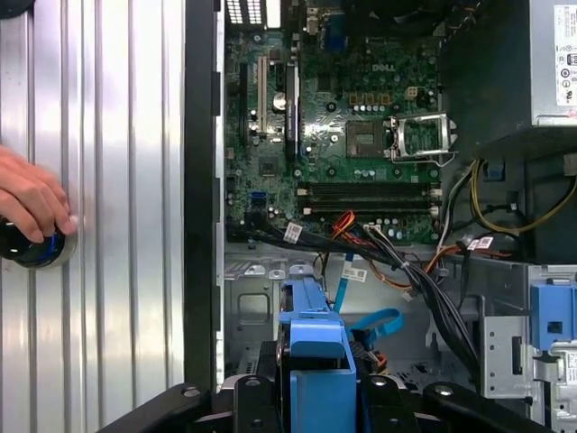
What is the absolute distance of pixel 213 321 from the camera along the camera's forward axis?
0.251 m

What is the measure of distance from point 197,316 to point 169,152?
0.248 metres

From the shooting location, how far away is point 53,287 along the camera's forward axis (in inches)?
16.54

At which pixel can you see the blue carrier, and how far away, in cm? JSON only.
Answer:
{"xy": [315, 346], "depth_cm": 11.7}

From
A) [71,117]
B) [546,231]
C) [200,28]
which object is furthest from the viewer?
[71,117]

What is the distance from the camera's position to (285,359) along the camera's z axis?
0.122 metres

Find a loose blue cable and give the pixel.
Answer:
(379, 321)

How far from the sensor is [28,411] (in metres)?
0.418

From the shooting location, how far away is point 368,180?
0.408 meters

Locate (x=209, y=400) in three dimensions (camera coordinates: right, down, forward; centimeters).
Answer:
(-2.3, 5.4, 10.6)

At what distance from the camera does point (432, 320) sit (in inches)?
14.22

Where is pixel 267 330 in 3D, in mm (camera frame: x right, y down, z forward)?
(-22, 128, 417)

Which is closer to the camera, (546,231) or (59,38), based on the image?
(546,231)

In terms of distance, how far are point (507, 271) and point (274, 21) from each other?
34.6cm

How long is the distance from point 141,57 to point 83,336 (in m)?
0.341

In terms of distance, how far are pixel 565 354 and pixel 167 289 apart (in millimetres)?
386

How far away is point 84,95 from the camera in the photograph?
0.422 m

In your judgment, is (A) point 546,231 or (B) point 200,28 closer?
(B) point 200,28

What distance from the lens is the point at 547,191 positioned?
39.4cm

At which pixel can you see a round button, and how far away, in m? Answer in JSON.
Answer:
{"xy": [36, 252], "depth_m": 0.382}
